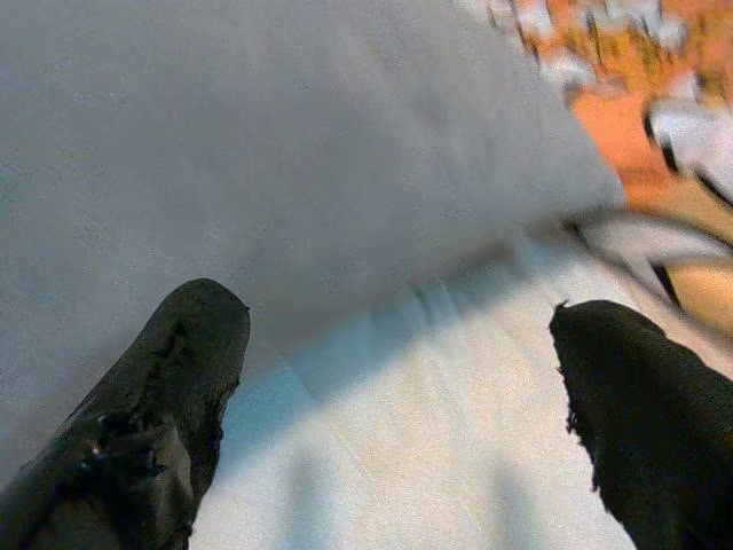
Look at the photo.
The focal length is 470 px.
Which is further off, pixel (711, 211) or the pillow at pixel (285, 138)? Pixel (711, 211)
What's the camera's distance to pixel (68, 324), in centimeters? Around 11.7 cm
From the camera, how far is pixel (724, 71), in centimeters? Around 52.1 cm
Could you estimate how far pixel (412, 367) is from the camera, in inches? Around 9.2 in
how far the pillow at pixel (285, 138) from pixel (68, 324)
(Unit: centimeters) Around 7.9 cm
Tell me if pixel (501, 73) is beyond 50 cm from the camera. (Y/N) N
